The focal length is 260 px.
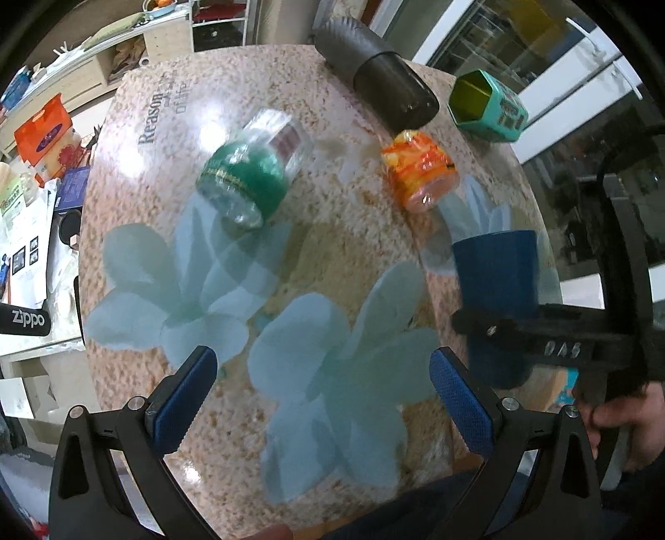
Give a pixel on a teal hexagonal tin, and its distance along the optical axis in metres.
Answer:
(488, 106), 0.232 metres

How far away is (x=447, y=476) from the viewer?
0.661 ft

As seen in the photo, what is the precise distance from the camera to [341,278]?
0.212m

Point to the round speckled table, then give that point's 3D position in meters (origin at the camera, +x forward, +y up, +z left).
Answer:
(333, 216), at (0.221, 0.053, -0.005)

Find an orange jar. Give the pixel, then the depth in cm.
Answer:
(420,168), 18.8 cm

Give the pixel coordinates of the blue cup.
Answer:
(497,287)

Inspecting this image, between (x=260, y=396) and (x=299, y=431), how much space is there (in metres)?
0.043

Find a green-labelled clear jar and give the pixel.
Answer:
[249,175]

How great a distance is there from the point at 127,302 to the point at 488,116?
45.8 centimetres

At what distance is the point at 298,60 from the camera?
255 mm

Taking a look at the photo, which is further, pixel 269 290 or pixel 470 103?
pixel 470 103

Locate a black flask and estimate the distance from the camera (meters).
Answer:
[382, 79], 0.212 meters

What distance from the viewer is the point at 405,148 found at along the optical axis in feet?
0.644

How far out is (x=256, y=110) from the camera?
22.3 cm

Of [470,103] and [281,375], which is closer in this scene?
[281,375]

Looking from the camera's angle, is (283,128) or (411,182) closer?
(283,128)

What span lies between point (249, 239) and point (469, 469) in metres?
0.346

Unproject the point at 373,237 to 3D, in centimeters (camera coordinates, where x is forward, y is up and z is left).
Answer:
(22.7, 3.5, -4.1)

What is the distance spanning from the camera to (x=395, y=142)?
7.95 inches

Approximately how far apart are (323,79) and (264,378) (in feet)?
1.116

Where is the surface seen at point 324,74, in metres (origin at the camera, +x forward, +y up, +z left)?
(0.258, 0.266, 0.005)

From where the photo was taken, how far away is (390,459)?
192 mm

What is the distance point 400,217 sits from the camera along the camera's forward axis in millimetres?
239
